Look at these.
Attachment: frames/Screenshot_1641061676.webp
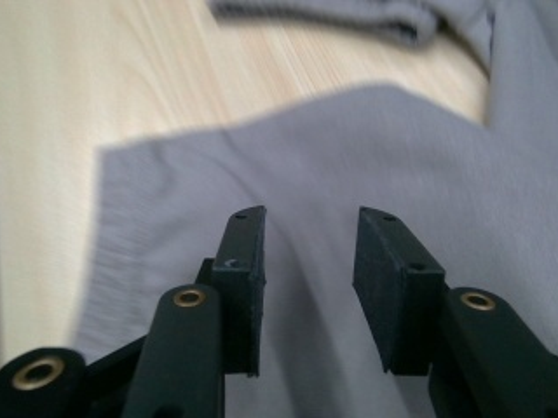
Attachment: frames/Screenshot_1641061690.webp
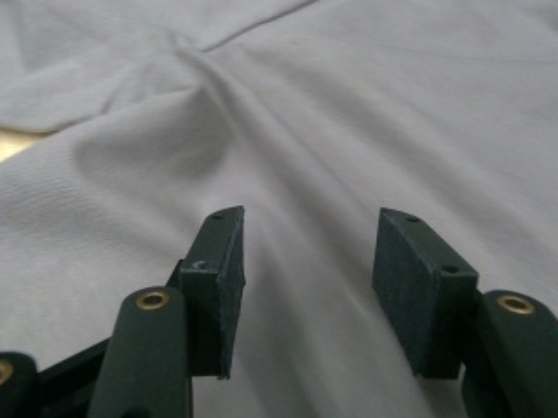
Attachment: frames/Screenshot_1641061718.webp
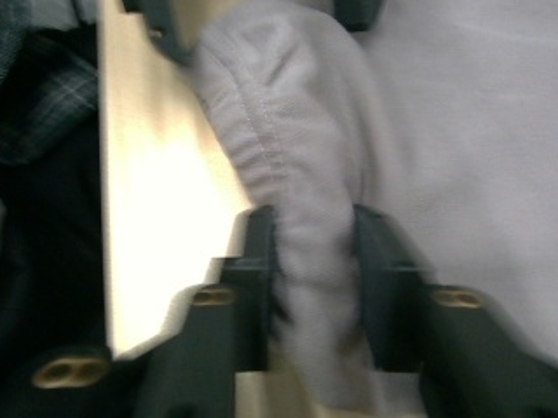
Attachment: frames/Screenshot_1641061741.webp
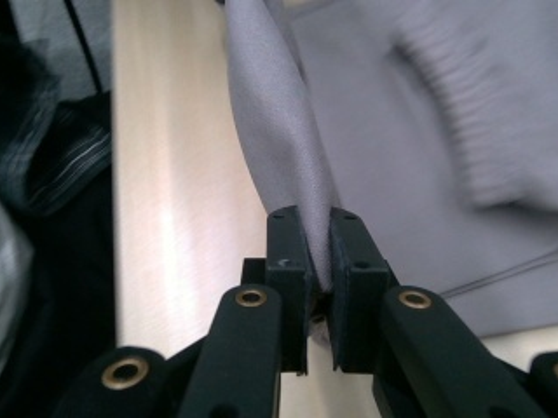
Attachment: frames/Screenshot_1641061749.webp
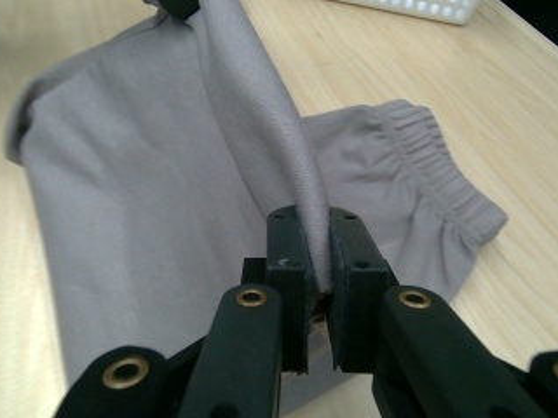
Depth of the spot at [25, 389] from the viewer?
18.7 centimetres.
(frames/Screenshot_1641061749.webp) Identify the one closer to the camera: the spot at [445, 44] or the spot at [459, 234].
The spot at [459, 234].
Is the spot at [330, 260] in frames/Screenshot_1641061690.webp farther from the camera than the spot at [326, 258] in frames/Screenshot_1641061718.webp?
Yes.
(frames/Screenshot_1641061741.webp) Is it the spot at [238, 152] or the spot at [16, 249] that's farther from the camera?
The spot at [16, 249].
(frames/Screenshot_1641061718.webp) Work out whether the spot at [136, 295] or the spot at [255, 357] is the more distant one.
The spot at [136, 295].
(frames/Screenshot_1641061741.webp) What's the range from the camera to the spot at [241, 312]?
6.8 centimetres.
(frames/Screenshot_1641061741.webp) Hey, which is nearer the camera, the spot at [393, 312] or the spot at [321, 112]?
The spot at [393, 312].
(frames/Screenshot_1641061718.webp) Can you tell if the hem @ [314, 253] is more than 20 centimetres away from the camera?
No.
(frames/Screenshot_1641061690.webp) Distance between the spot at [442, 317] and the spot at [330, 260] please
5.9 centimetres.
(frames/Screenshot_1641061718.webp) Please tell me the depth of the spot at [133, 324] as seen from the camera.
10.3 centimetres.
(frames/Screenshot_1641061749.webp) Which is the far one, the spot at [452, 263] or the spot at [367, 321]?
The spot at [452, 263].
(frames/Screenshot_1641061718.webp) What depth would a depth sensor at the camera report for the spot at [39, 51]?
23.1 centimetres.
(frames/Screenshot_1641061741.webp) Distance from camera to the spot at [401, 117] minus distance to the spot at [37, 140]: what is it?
-6.3 centimetres.
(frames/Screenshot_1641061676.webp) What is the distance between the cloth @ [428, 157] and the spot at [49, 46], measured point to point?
17.8 centimetres.
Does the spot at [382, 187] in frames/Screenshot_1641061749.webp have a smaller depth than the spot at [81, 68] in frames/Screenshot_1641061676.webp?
No.
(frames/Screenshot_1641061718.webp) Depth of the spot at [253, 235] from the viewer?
8.5 centimetres.
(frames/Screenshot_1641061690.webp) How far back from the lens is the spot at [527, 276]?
14.6 centimetres.
